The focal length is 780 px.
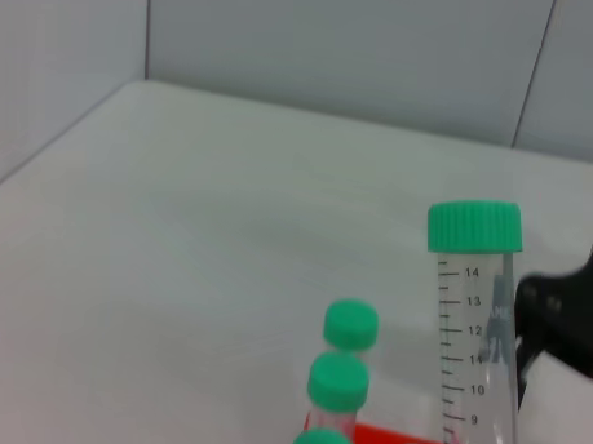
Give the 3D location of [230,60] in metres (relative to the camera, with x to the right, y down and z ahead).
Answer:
(-0.066, -0.164, 0.787)

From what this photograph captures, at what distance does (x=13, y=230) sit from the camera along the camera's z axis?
0.53 metres

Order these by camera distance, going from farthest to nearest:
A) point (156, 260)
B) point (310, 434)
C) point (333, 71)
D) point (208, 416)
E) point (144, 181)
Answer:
point (333, 71)
point (144, 181)
point (156, 260)
point (208, 416)
point (310, 434)

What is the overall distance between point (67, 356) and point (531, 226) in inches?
15.05

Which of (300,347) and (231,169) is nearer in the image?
(300,347)

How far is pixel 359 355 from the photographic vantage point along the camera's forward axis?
0.30m

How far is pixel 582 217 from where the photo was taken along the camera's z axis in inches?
26.16

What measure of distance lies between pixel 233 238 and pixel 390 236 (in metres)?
0.12

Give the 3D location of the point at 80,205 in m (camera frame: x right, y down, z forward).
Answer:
(-0.156, -0.012, 0.569)

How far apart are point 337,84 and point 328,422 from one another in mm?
546

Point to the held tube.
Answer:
(474, 360)

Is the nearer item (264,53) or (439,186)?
(439,186)

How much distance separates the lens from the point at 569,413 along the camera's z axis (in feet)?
1.48

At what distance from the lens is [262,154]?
68.4 centimetres

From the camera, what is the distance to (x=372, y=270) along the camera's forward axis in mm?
549

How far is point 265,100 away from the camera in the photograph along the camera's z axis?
802mm

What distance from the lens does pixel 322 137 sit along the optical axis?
2.412ft

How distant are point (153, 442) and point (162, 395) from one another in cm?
3.2
